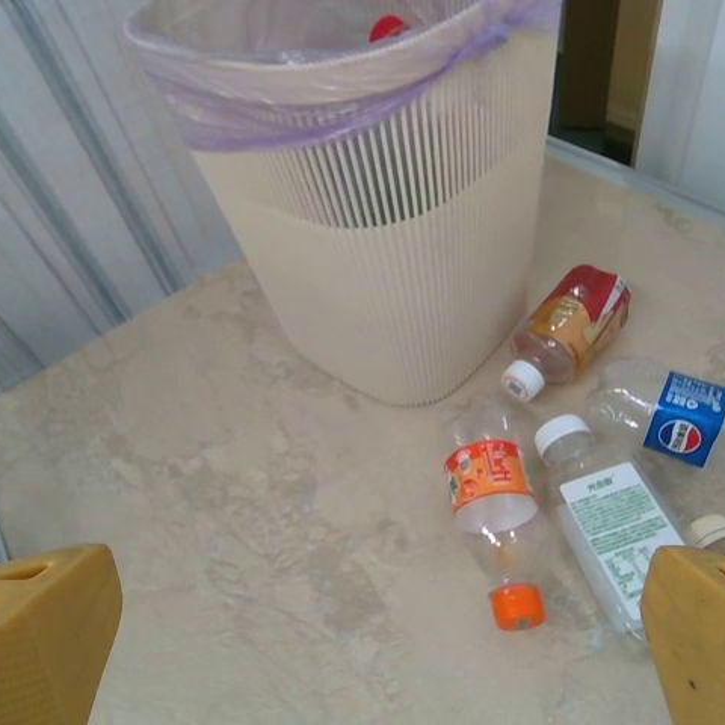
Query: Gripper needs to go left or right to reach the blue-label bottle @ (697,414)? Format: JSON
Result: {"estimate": "right"}
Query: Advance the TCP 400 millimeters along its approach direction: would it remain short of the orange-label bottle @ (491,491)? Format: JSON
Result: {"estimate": false}
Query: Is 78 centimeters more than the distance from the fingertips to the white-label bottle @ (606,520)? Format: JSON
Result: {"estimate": true}
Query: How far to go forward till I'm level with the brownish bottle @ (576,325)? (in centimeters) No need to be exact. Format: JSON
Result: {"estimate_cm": 37}
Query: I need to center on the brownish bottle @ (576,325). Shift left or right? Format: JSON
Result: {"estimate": "right"}
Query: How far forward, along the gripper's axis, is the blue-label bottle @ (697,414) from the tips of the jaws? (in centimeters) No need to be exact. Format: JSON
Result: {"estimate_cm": 27}
